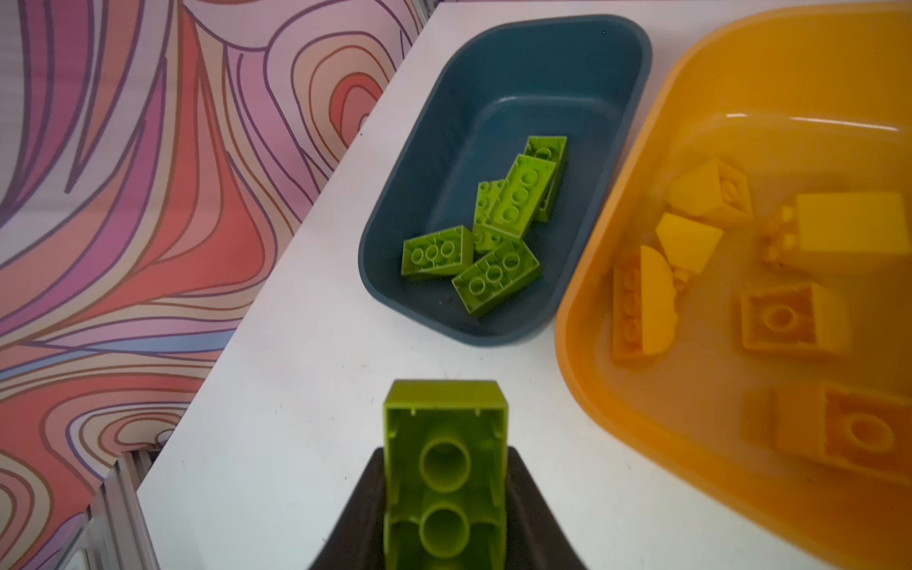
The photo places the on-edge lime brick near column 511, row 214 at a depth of two hundred forty-eight millimetres.
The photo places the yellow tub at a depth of two hundred nine millimetres.
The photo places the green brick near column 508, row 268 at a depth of two hundred fifty-two millimetres.
